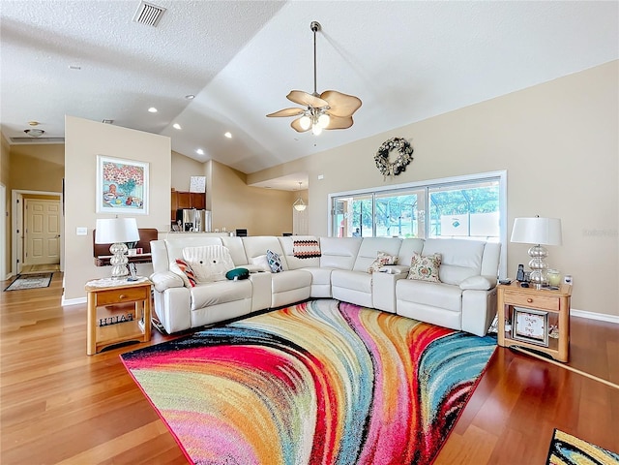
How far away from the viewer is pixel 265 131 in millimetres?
6312

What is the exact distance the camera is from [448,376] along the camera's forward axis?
2133 mm

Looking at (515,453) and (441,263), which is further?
(441,263)

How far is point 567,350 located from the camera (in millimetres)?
2346

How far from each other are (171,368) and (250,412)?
90 centimetres

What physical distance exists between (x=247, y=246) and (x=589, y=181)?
4.56 m

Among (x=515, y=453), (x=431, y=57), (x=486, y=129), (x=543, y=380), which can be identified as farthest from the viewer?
(x=486, y=129)

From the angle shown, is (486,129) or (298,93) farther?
(486,129)

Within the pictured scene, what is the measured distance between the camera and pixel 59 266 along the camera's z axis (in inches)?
298

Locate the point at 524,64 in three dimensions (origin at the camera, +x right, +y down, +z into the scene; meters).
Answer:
(2.66, -2.07, 3.48)

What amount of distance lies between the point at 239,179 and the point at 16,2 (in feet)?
21.2

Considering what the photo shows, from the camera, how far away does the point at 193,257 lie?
352cm

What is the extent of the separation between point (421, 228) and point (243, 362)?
160 inches

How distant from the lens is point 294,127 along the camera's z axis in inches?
127

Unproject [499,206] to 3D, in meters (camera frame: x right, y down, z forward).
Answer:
(2.85, -0.38, 4.23)

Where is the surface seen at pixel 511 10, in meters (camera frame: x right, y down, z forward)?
(2.02, -2.22, 2.82)

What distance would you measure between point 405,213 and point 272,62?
3.44m

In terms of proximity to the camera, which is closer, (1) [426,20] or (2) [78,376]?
(2) [78,376]

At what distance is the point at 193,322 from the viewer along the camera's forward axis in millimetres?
3016

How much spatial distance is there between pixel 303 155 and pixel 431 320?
5213 mm

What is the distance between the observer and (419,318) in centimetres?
332

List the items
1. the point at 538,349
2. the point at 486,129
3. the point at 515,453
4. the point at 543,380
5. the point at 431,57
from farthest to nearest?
the point at 486,129 → the point at 431,57 → the point at 538,349 → the point at 543,380 → the point at 515,453

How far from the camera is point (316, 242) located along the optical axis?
5.05 meters
